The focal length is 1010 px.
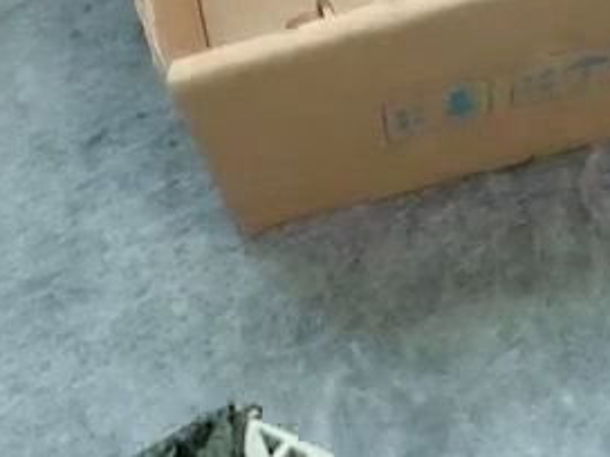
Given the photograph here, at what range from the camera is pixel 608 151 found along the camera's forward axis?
0.642ft

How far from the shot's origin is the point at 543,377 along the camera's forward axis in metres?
0.17

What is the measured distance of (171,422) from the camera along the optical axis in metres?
0.18

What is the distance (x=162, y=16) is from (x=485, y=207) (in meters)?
0.07

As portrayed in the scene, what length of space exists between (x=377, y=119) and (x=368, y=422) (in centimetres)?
5.3

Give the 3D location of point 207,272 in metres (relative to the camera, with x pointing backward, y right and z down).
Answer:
(-0.199, -0.019, 0.009)

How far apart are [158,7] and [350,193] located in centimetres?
5.1

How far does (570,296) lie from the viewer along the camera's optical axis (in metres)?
0.18

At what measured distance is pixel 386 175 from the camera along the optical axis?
193 mm

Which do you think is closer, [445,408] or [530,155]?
[445,408]

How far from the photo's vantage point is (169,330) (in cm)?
19.4

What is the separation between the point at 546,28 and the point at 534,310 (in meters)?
0.05

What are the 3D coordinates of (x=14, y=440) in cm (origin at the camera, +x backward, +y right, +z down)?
(-18.9, -5.5, 4.0)

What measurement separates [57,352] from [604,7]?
11.7 cm

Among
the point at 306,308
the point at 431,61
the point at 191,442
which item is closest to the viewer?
the point at 191,442

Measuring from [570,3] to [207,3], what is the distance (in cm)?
9.8

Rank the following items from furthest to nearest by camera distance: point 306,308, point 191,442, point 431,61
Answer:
point 306,308
point 431,61
point 191,442

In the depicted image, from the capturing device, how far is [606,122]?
192 millimetres

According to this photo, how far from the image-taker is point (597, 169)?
19.4 cm

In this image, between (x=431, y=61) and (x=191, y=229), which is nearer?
(x=431, y=61)

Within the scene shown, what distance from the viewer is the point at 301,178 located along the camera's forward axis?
0.19 meters

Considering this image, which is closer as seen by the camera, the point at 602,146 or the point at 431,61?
the point at 431,61

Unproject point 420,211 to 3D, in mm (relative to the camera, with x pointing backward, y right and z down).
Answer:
(-197, 22, -3)
